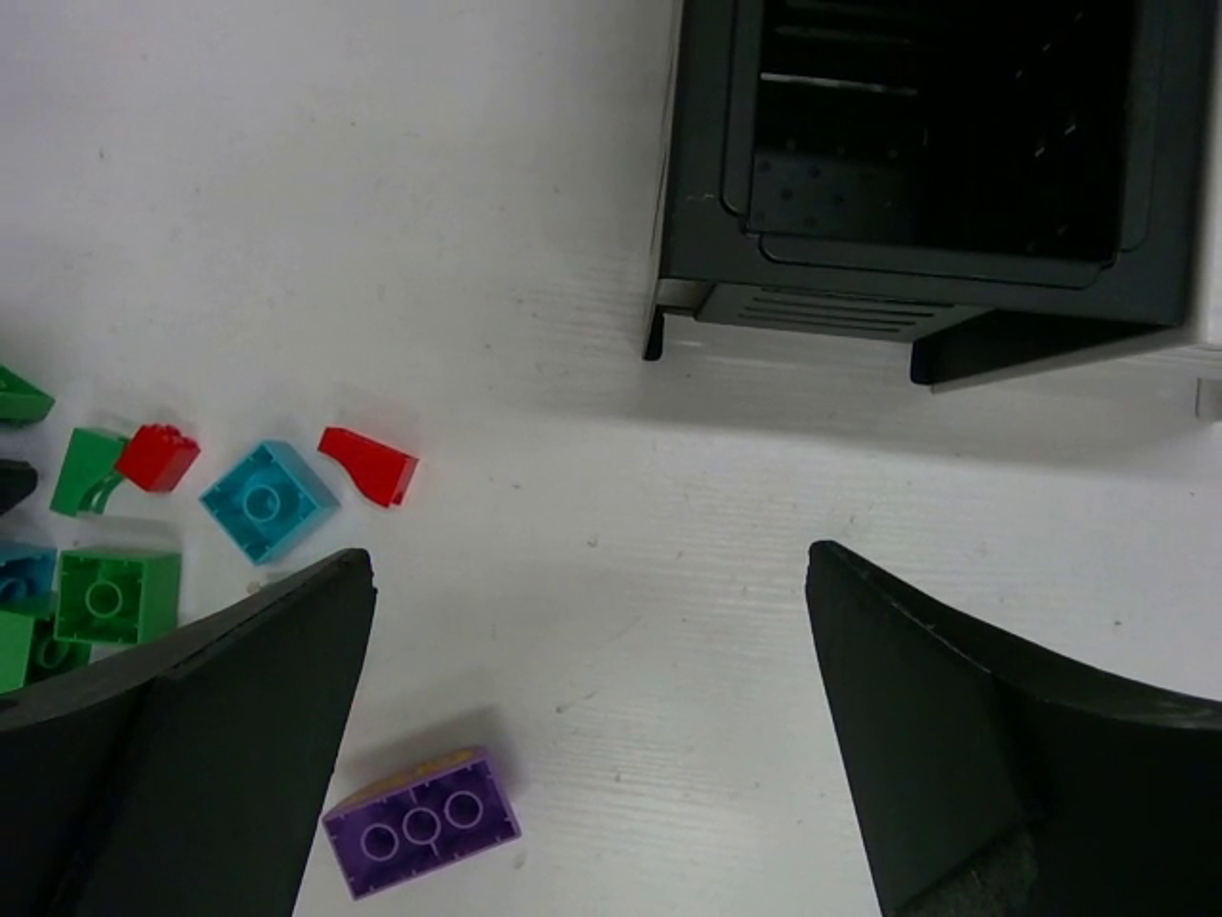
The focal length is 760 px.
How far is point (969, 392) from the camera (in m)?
0.280
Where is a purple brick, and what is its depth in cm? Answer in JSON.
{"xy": [422, 824], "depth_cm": 26.3}
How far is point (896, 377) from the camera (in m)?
0.280
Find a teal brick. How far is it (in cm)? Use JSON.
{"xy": [270, 501], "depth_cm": 26.9}
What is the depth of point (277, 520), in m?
0.264
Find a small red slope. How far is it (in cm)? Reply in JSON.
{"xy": [367, 465], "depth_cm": 26.9}
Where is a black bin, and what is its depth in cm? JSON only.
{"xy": [917, 172], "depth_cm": 25.8}
